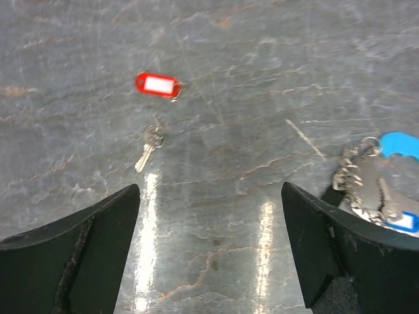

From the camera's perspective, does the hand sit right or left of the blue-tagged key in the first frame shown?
Left
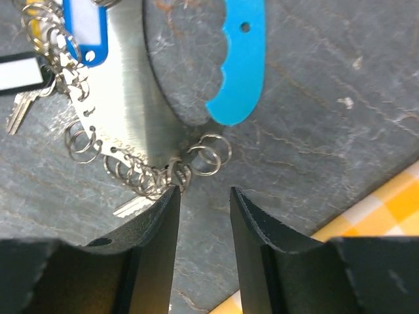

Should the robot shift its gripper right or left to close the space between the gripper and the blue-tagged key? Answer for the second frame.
Left
